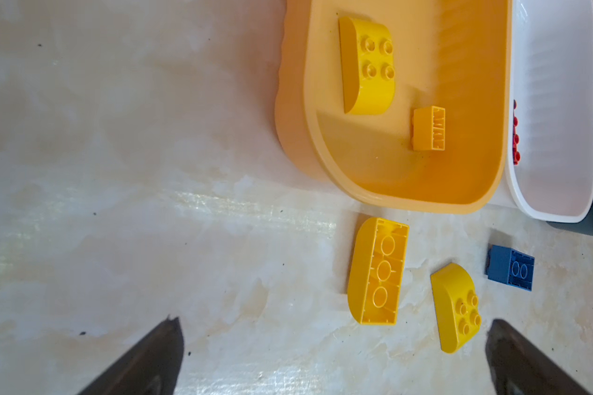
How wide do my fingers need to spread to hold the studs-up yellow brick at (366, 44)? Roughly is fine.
Just about 37 mm.
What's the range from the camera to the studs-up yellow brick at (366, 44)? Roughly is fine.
Around 211 mm.
